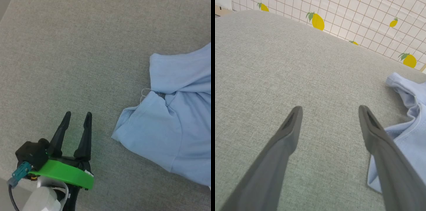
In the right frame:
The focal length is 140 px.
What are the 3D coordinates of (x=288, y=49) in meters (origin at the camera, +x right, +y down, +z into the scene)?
(-0.055, -0.099, 0.249)

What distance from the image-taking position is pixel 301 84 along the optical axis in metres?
0.196

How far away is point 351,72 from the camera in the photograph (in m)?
0.246

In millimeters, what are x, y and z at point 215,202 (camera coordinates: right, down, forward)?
(-78, 72, 107)

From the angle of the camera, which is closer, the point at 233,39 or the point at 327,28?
the point at 233,39

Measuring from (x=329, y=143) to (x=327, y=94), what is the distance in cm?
7.1

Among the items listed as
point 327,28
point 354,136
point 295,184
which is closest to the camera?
point 295,184

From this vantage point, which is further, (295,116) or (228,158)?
(228,158)

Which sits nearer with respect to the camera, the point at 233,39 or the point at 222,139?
the point at 222,139

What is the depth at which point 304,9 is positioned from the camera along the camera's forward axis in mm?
786

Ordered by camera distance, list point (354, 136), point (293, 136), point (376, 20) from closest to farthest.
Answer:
point (293, 136)
point (354, 136)
point (376, 20)

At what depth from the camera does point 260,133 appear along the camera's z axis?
144mm

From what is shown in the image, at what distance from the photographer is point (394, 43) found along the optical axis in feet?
2.536

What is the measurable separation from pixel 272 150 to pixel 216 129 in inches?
4.00

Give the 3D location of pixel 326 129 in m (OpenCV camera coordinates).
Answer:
(0.007, 0.027, 0.161)

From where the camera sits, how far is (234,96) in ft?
0.537

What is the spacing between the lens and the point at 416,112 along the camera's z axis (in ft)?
0.564

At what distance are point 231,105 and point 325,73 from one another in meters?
0.134

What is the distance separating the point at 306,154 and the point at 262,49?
7.27 inches

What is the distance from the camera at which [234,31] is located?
0.255m

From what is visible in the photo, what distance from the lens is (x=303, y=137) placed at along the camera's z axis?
0.150 metres

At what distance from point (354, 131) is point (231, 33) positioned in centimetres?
26.6

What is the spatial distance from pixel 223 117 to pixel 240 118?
16 millimetres
